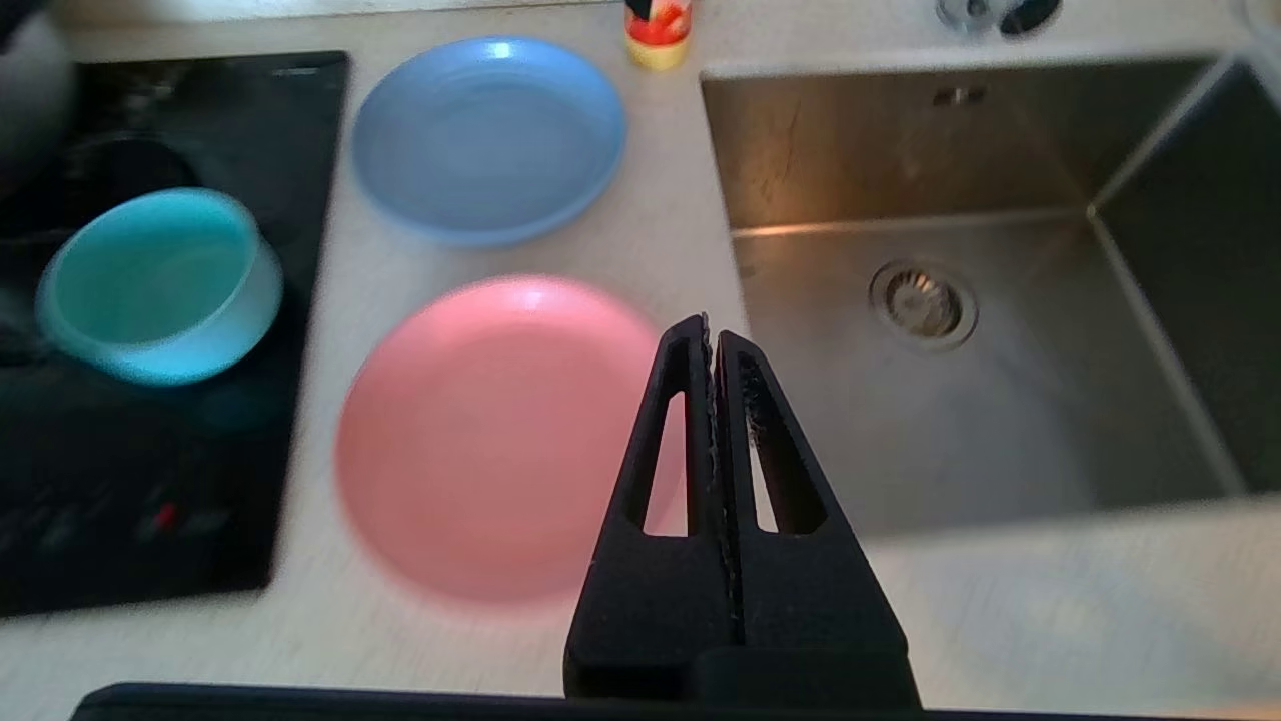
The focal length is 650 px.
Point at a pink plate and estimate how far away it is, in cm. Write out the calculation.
Pixel: (501, 442)
Edges: (429, 598), (533, 276)
Size in pixels = √((533 − 429)² + (598 − 276)²) = 338 px
Actual size ≈ 19.6 cm
Depth = focal length × actual size / size in pixels = 650 × 19.6 / 338 = 37.7 cm
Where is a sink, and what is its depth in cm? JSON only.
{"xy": [1151, 330], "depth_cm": 68.4}
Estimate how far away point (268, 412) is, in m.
0.397
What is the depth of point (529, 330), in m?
0.418
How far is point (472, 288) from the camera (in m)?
0.411
